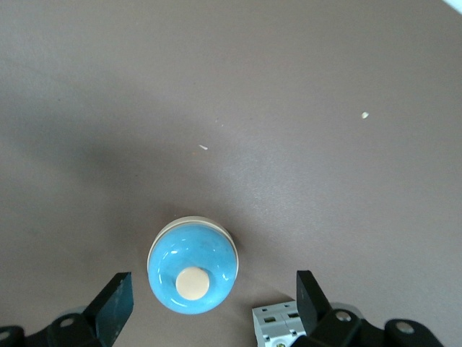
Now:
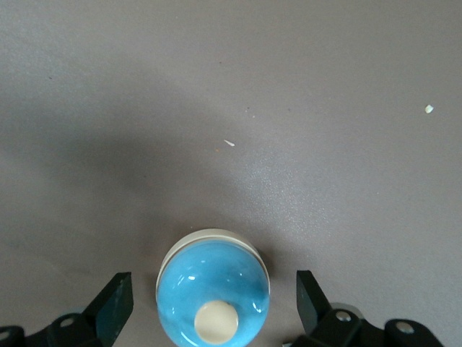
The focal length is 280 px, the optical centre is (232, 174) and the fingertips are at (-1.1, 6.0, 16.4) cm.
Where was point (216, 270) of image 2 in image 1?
[192, 245]
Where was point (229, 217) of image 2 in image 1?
[205, 207]
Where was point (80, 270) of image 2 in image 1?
[87, 251]
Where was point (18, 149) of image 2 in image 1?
[35, 156]
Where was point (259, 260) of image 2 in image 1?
[228, 239]
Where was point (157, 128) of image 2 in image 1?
[145, 137]
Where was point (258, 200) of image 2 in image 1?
[228, 192]
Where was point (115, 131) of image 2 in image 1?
[111, 141]
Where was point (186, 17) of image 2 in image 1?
[166, 48]
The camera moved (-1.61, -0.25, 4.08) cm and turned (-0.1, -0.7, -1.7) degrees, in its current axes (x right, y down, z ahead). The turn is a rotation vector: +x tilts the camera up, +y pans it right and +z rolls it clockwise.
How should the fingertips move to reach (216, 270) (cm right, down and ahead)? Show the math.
Same point in image 1: (192, 245)
Lens distortion: small
With the camera's turn undone = (192, 245) rotated by (0.1, 0.7, 1.7) degrees = (193, 243)
Parallax in y = 243 − 270 = -27 px
Pixels from centre = 243 − 174 = 69 px
Depth = (focal length × move down − pixels from centre × move ahead) ÷ parallax = (280 × (-0.25) − 69 × 4.08) ÷ (-27) = (-70 − 281.52) ÷ (-27) = -351.52 ÷ (-27) = 13.0 cm
Right of the camera = (x − centre x) × depth ÷ focal length = (216 − 232) × 13.0 ÷ 280 = -0.7 cm
Down from the camera = (y − centre y) × depth ÷ focal length = (270 − 174) × 13.0 ÷ 280 = 4.5 cm
From the fingertips = (right, down, depth) − fingertips = (-0.7, 4.5, 13.0) − (-1.1, 6.0, 16.4) = (0.4, -1.5, -3.4) cm
Would closing now pinch that exact spot? no
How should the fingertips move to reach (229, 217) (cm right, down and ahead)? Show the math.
Same point in image 1: (205, 207)
Lens distortion: small
With the camera's turn undone = (205, 207) rotated by (0.1, 0.7, 1.7) degrees = (207, 206)
Parallax in x = 207 − 229 = -22 px
Pixels from centre = 207 − 232 = -25 px
Depth = (focal length × move right − pixels from centre × move ahead) ÷ parallax = (280 × (-1.61) − (-25) × 4.08) ÷ (-22) = (-450.8 − (-102)) ÷ (-22) = -348.8 ÷ (-22) = 15.9 cm
Right of the camera = (x − centre x) × depth ÷ focal length = (229 − 232) × 15.9 ÷ 280 = -0.2 cm
Down from the camera = (y − centre y) × depth ÷ focal length = (217 − 174) × 15.9 ÷ 280 = 2.4 cm
From the fingertips = (right, down, depth) − fingertips = (-0.2, 2.4, 15.9) − (-1.1, 6.0, 16.4) = (0.9, -3.6, -0.5) cm
Would closing now pinch that exact spot? no
